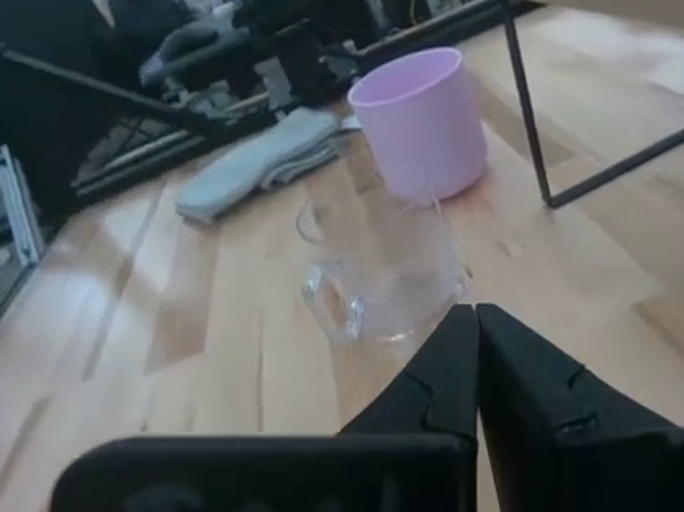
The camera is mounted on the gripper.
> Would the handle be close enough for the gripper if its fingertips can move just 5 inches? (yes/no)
no
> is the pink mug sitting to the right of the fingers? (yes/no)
no
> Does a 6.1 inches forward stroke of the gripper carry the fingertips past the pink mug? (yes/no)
no
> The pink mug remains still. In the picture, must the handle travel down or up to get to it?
up
